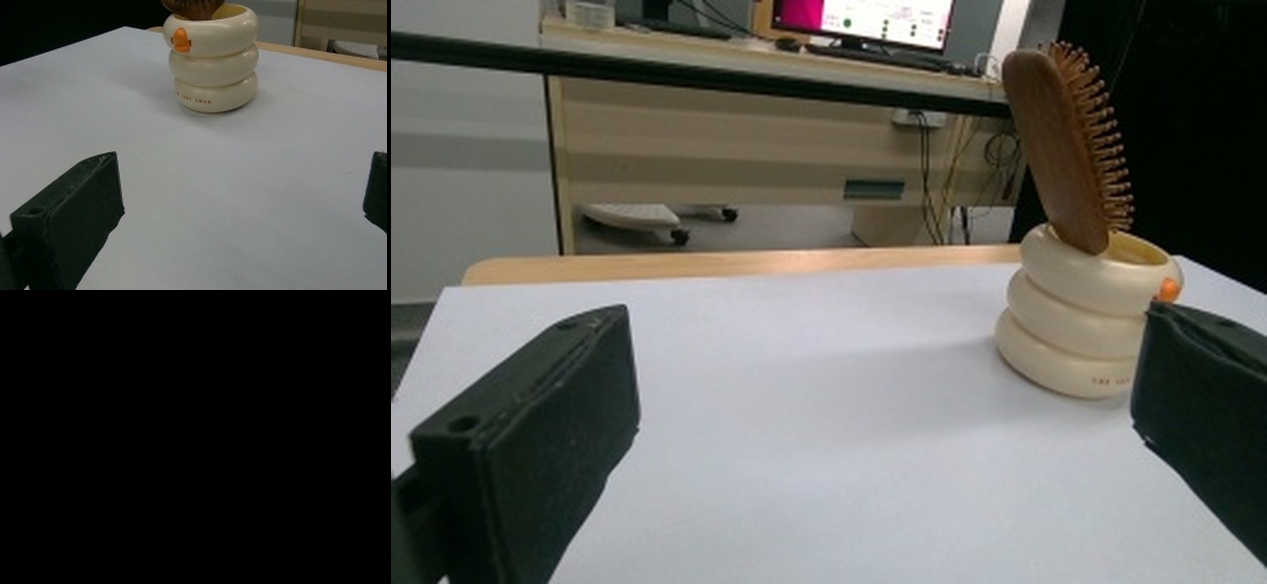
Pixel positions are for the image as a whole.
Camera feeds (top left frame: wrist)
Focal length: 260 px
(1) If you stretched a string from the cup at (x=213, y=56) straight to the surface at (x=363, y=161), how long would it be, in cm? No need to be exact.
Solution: 17 cm
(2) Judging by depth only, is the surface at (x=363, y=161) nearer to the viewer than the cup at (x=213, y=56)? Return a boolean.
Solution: true
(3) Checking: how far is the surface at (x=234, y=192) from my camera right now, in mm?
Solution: 208 mm
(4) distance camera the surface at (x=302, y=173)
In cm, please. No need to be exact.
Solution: 21 cm
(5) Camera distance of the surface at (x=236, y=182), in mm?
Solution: 217 mm
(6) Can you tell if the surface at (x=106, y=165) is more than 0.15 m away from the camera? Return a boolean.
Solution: false
